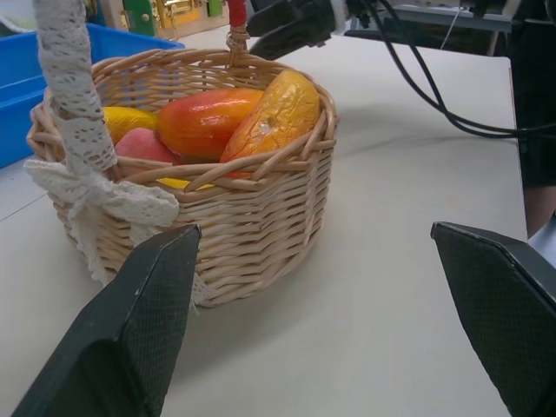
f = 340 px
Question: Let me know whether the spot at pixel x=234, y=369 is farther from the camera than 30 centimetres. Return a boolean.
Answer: False

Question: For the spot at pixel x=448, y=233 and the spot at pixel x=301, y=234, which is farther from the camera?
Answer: spot at pixel x=301, y=234

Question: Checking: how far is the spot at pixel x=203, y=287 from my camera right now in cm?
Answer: 20

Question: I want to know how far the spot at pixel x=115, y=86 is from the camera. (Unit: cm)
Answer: 26

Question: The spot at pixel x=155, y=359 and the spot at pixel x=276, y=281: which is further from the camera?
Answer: spot at pixel x=276, y=281

